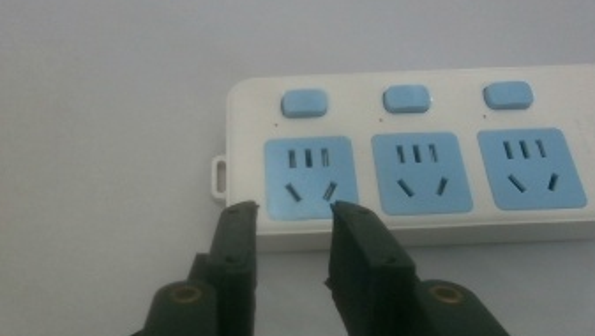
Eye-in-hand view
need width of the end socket 3.4 centimetres
